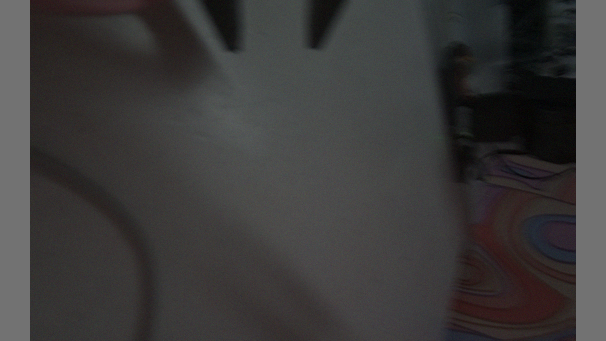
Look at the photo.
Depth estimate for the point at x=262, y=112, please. It's about 132 mm away.
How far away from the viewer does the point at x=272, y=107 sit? The camera is 137 mm from the point at x=272, y=107.
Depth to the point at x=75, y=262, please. It's roughly 73 mm from the lens.
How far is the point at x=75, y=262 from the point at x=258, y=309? It's about 86 mm.
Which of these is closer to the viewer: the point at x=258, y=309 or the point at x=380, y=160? Closer: the point at x=258, y=309
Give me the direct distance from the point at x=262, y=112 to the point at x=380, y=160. I'd say 137 mm.
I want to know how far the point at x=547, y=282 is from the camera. I'd estimate 521 mm.
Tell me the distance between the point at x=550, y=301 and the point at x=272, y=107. Straight line: 624 mm.
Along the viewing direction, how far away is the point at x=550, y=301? Its depth is about 503 mm.
